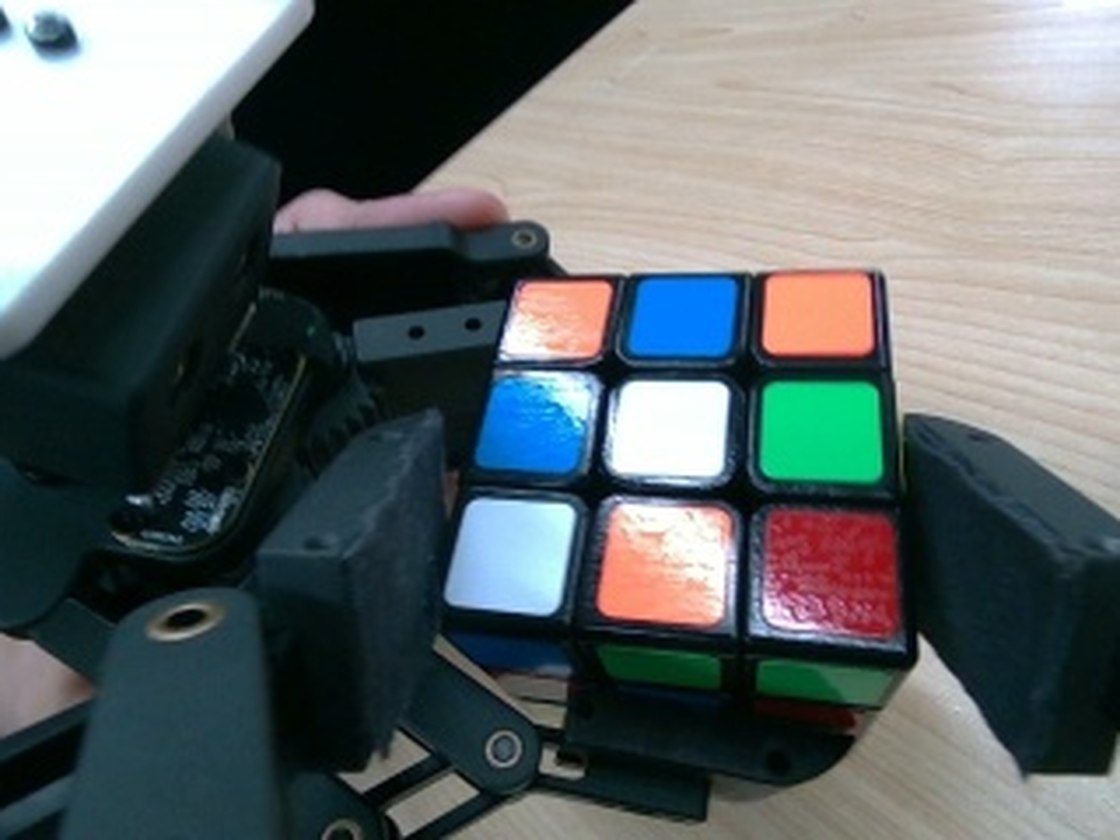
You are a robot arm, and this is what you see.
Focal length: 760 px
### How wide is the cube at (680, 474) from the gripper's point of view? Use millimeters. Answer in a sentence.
For the cube at (680, 474), the width is 49mm.

